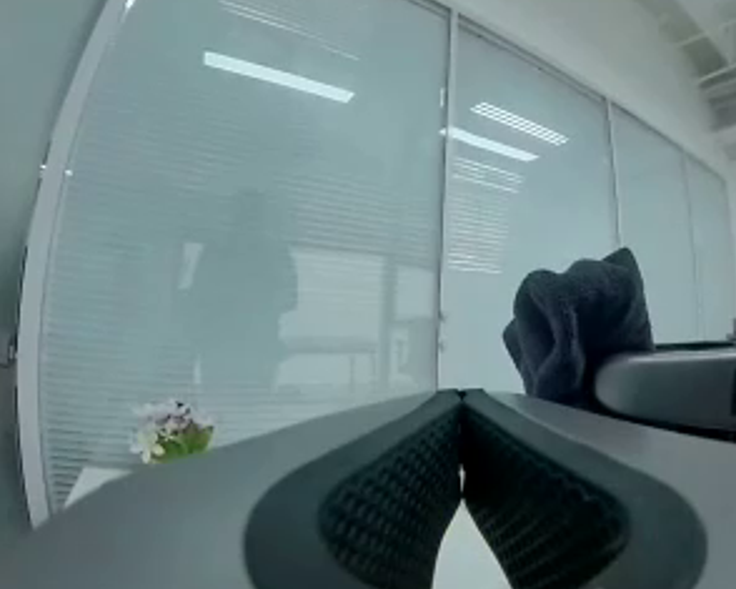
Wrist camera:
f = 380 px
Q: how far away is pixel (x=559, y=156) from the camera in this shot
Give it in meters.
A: 1.373 m
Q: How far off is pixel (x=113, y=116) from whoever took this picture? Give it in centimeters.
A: 82.5 cm
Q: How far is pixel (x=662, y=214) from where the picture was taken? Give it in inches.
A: 67.9 in
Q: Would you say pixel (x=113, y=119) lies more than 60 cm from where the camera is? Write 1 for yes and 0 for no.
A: 1
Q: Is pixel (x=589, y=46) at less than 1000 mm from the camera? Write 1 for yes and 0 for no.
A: 0
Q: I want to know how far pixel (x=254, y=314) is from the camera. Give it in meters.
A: 0.982 m
